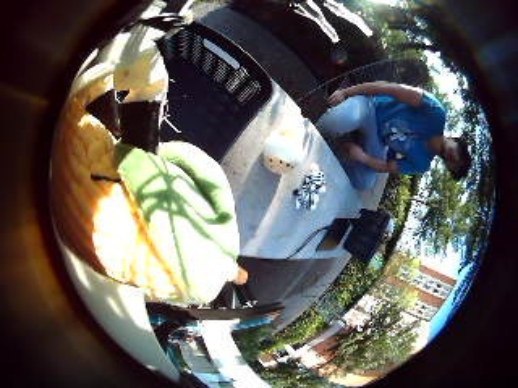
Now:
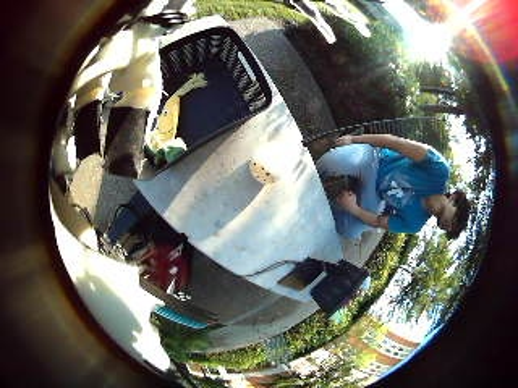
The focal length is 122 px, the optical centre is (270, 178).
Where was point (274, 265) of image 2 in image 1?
[309, 238]
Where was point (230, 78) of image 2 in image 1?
[201, 75]
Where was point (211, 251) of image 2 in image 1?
[254, 252]
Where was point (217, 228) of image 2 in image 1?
[253, 231]
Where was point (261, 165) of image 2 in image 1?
[278, 160]
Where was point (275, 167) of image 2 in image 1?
[292, 155]
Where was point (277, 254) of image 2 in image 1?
[309, 227]
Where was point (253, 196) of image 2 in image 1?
[275, 188]
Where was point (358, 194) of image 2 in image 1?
[363, 145]
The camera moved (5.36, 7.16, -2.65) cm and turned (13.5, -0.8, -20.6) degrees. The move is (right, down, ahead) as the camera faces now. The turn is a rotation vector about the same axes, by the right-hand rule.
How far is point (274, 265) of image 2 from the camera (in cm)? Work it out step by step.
Match in image 1: (309, 238)
Lens distortion: too large to triangulate
Depth by eye ~ 53.6 cm
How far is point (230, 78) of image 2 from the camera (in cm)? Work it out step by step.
Match in image 1: (201, 75)
Lens distortion: too large to triangulate
Depth by eye ~ 31.4 cm
